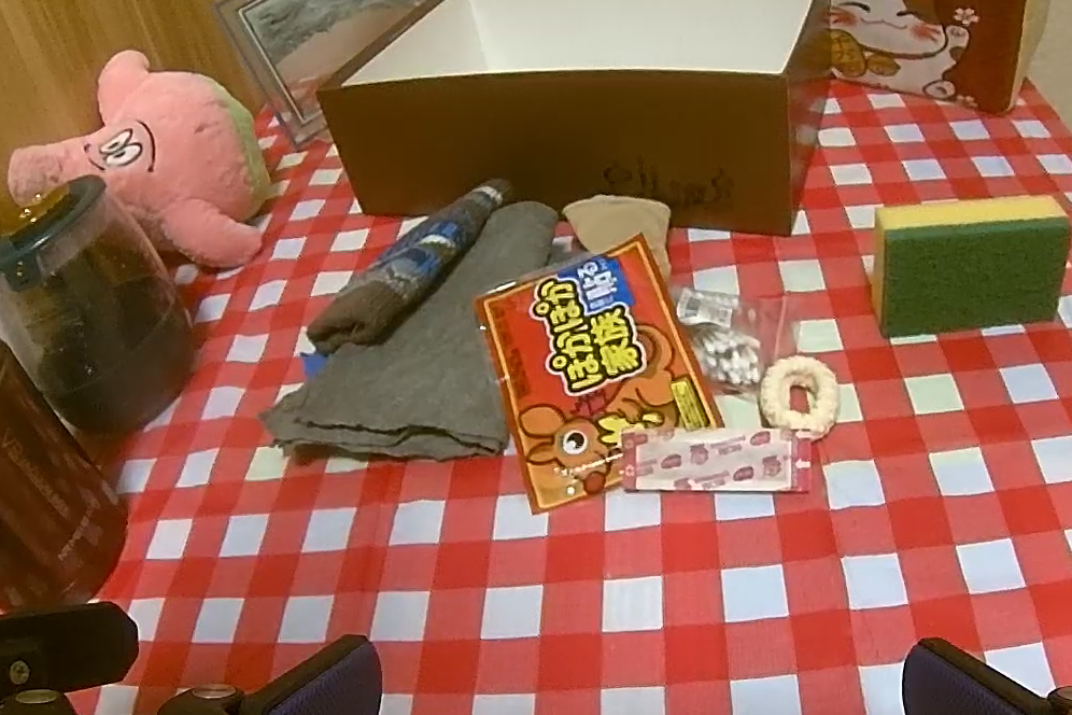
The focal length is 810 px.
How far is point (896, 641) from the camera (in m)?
0.33
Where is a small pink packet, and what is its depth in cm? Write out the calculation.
Pixel: (724, 457)
Opposite edges: (623, 459), (808, 459)
Apparent span = 808 - 623 = 185 px
True span: about 8.9 cm
Distance from the camera = focal length * true span / apparent span = 810 * 8.9 / 185 = 39.0 cm
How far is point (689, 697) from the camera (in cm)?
32.6
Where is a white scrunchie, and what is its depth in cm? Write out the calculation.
Pixel: (790, 374)
Opposite edges: (763, 383), (838, 406)
Apparent span = sqrt((838 - 763)^2 + (406 - 383)^2) = 78 px
True span: about 4.0 cm
Distance from the camera = focal length * true span / apparent span = 810 * 4.0 / 78 = 41.5 cm
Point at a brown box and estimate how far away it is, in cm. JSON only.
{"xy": [671, 82], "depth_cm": 44.6}
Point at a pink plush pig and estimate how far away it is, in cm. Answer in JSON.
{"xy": [173, 151], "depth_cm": 52.5}
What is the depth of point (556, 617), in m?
0.36
